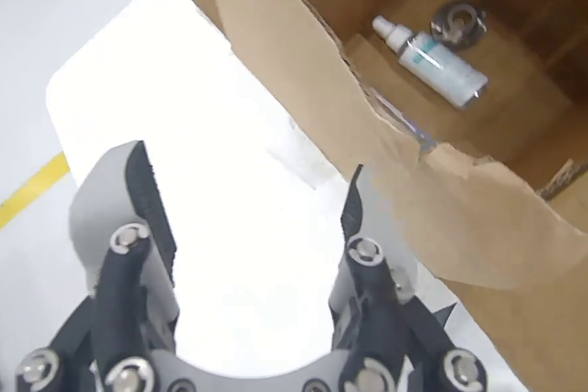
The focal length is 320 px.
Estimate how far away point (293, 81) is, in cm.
20.1
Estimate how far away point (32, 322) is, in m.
1.336
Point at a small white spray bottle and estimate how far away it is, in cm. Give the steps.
Pixel: (421, 53)
Opposite edges: (373, 20), (477, 96)
Size in pixels = √((477 − 373)² + (96 − 20)²) = 129 px
Physical size ≈ 14.0 cm
Depth = focal length × physical size ÷ size in pixels = 320 × 14.0 ÷ 129 = 34.7 cm
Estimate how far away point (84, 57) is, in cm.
53.5
